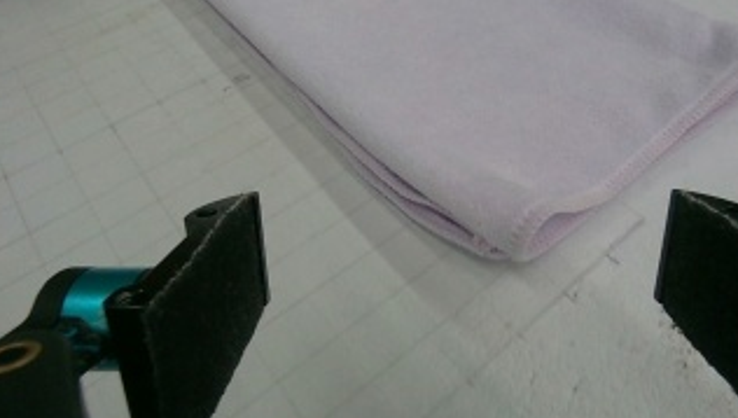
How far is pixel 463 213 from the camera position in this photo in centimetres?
18.6

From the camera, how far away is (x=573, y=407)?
0.150 m

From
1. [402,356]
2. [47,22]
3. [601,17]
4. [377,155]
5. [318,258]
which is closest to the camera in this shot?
[402,356]

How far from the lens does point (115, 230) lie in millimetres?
210

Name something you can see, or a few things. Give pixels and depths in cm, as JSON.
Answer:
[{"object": "towel", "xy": [463, 50], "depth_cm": 25.6}]

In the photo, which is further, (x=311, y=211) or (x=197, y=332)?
(x=311, y=211)

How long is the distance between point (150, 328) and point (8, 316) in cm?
16.2

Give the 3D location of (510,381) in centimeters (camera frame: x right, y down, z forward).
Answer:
(4.4, 5.4, 15.7)

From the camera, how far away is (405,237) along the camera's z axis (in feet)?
0.632

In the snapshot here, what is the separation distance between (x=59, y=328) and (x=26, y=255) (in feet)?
0.520

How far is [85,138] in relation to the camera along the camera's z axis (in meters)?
0.244

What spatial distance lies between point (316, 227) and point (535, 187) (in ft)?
0.288

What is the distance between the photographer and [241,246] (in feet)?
0.312

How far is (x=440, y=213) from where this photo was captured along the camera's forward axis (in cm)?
19.5

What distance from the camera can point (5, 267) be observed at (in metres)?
0.204

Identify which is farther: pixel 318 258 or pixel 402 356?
pixel 318 258

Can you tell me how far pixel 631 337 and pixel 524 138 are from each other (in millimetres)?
93

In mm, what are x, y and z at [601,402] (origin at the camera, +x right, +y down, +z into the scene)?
(71, 59, 150)
